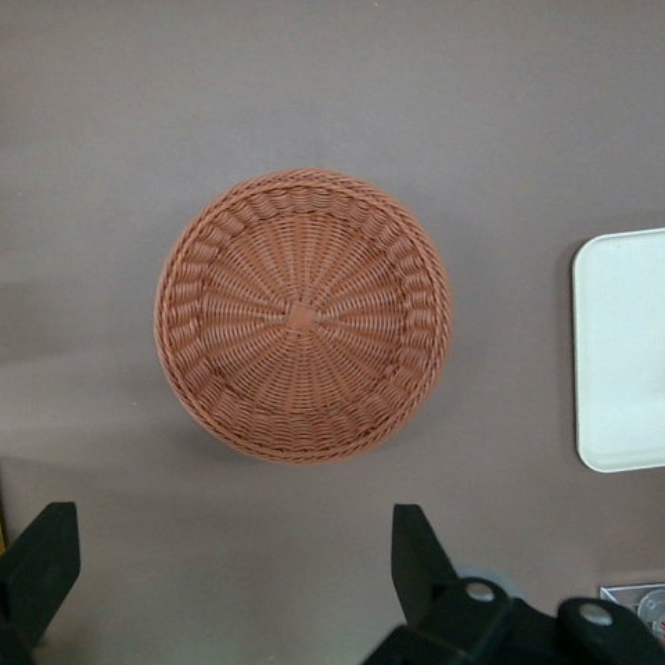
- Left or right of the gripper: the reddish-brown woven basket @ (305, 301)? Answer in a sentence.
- To reach the reddish-brown woven basket @ (305, 301), the hand has to go right.
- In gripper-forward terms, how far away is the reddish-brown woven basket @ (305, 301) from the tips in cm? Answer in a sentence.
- Projected onto the approach axis, the distance from the fingertips to the reddish-brown woven basket @ (305, 301) comes to 41.6 cm.
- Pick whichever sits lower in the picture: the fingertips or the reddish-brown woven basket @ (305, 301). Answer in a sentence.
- In the picture, the fingertips appear lower than the reddish-brown woven basket @ (305, 301).
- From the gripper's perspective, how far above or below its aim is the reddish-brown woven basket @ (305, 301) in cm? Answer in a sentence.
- In the end effector frame, the vertical misalignment between the approach axis and the reddish-brown woven basket @ (305, 301) is 2.5 cm up.
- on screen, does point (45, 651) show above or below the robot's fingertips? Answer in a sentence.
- Point (45, 651) appears below the robot's fingertips in the frame.
